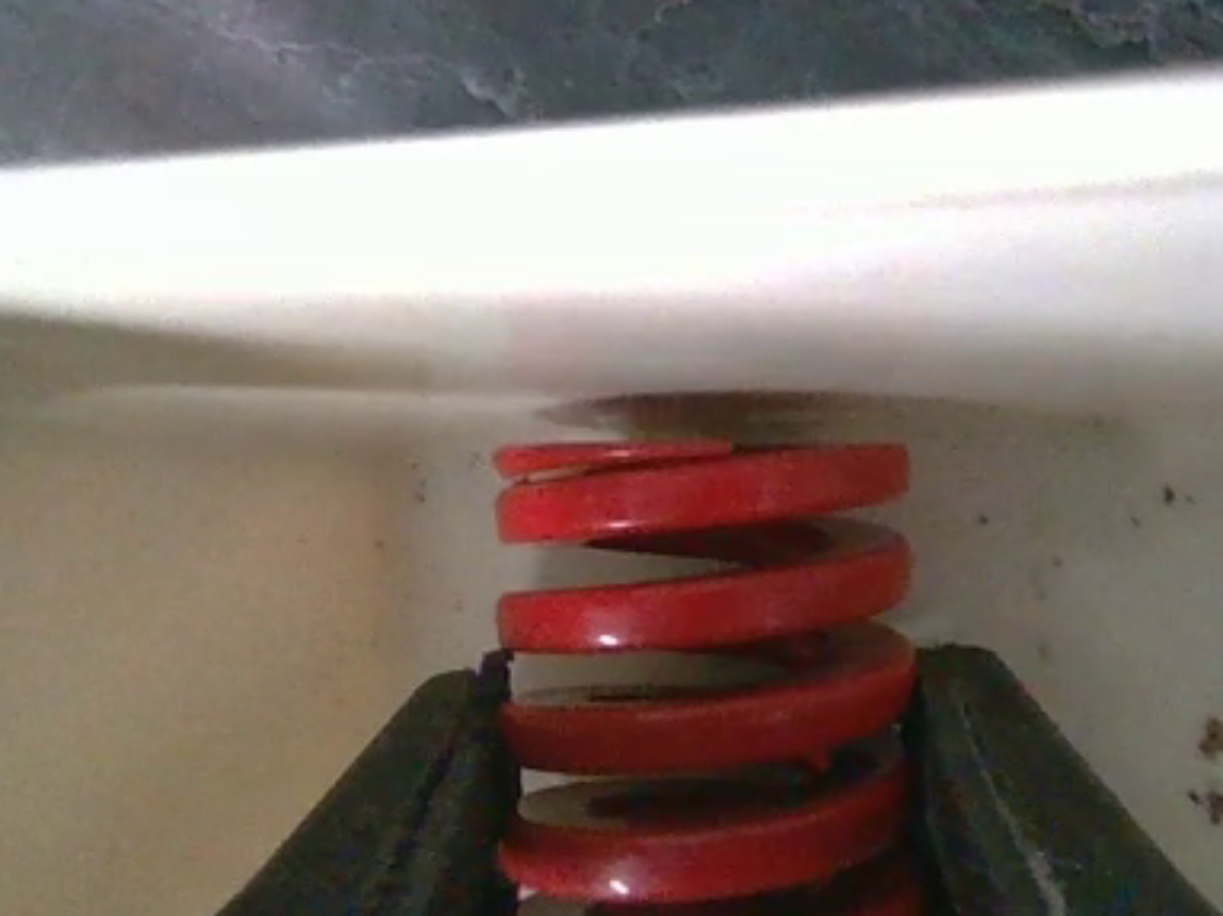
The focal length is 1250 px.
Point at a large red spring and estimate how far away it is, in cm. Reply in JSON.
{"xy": [720, 911], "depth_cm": 7.8}
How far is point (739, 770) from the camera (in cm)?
8.0
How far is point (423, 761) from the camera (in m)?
0.074
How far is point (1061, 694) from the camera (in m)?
0.098
